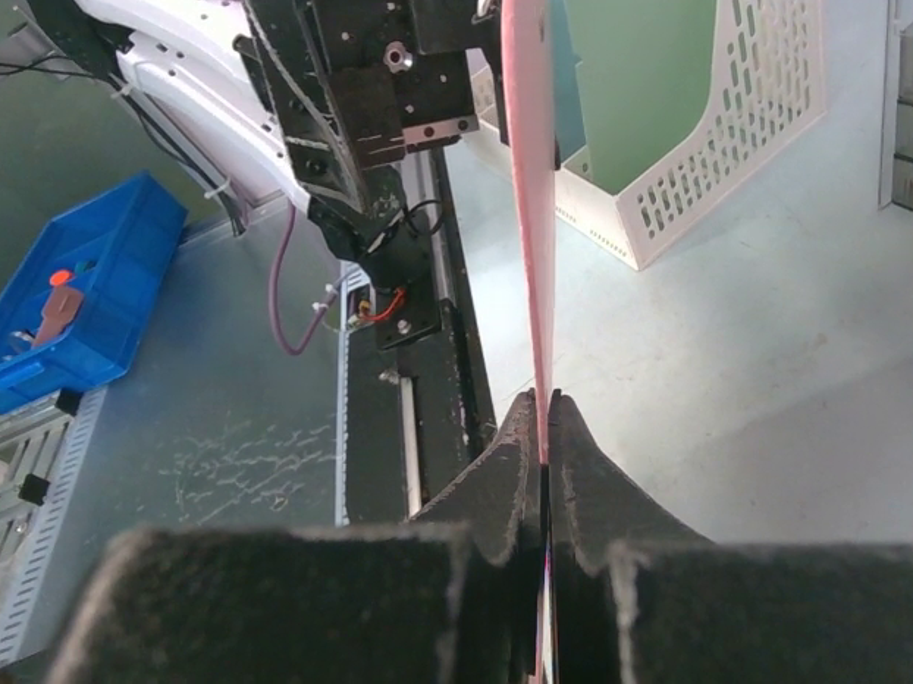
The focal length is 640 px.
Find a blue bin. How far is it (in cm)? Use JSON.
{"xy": [121, 262], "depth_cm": 81.6}
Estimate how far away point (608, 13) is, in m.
0.458
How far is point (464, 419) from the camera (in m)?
0.557
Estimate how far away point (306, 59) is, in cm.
28.1
